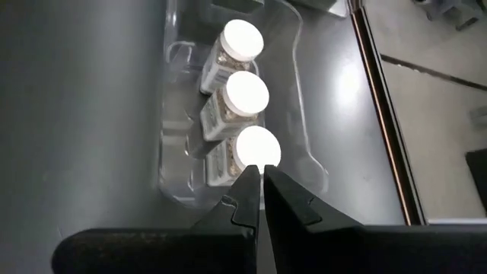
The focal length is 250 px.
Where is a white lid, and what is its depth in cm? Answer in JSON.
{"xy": [240, 36], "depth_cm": 26.8}
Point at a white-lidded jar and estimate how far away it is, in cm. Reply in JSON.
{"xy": [236, 103], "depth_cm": 23.9}
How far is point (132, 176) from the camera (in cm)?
28.4
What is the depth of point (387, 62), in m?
2.13
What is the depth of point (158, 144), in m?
0.31
